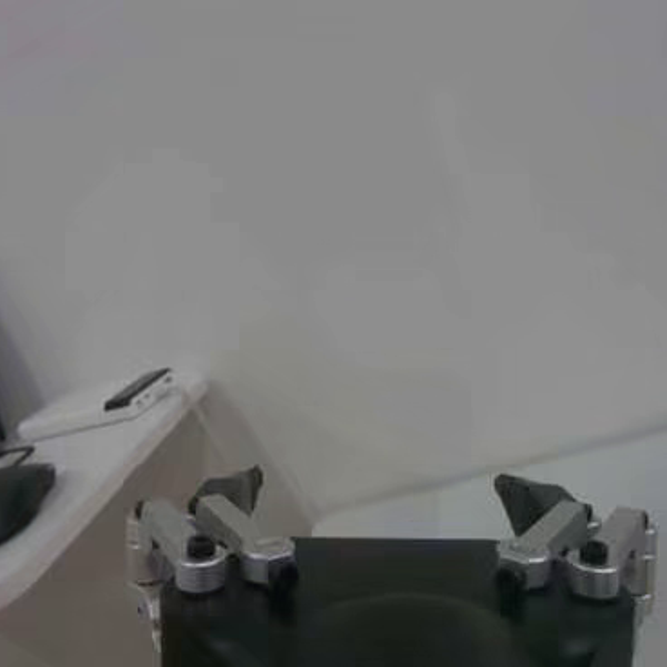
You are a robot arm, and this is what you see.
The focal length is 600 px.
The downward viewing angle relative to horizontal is 16°.
